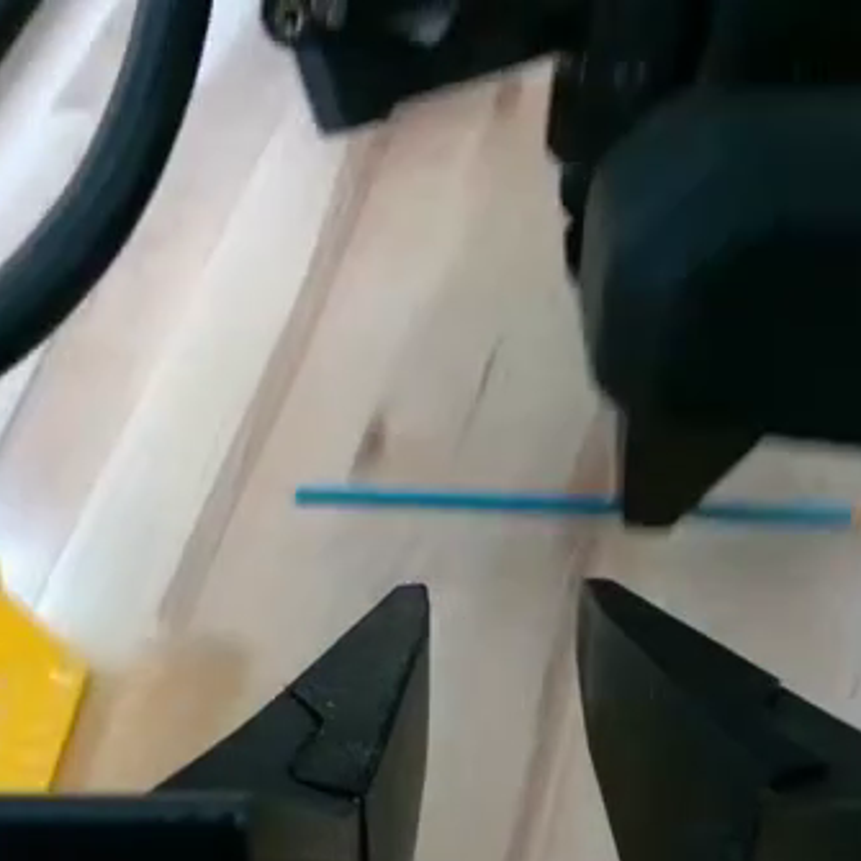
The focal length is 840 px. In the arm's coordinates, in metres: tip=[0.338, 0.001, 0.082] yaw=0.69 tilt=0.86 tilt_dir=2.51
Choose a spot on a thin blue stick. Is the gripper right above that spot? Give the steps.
Thin blue stick: pixel (821, 515)
Going straight down, the gripper lands at: (589, 740)
Error right in the picture ≈ 0.061 m
Error up in the picture ≈ 0.049 m
Picture right, in the arm's axes = (cos(yaw), sin(yaw)) = (cos(0.69), sin(0.69)) = (0.771, 0.637)
Picture up, in the arm's axes = (-sin(yaw), cos(yaw)) = (-0.637, 0.771)
Move = error right * picture right + error up * picture up = 0.061 * (0.771, 0.637) + 0.049 * (-0.637, 0.771) = (0.016, 0.077) m
New position = tip + move = (0.338, 0.001) + (0.016, 0.077) = (0.354, 0.078) m
Distance to move = sqrt(0.016^2 + 0.077^2) = 0.079 m
Lined up (within 0.02 m)? 0.079 >= 0.02, so no
